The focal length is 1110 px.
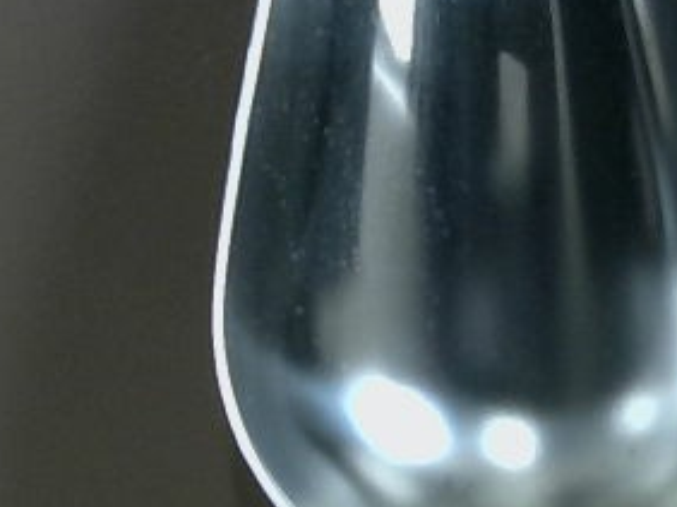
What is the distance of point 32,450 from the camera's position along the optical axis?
8.72 inches

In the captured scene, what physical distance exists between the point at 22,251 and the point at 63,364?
2.3 cm

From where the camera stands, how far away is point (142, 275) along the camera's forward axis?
21.9 centimetres

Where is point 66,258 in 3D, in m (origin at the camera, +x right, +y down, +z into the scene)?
(-0.052, 0.001, 0.220)

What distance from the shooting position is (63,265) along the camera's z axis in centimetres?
22.0

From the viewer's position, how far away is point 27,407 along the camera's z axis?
0.22 m

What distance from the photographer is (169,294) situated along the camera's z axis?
21.8cm

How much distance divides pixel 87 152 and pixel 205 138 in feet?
0.07

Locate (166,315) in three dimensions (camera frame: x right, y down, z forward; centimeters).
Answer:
(-3.3, 1.2, 21.8)

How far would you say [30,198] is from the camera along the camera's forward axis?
0.723 feet

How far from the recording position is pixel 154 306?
21.9cm

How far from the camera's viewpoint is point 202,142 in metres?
0.22

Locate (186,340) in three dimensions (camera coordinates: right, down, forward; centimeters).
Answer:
(-2.9, 1.7, 21.8)

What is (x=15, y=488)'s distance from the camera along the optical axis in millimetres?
222
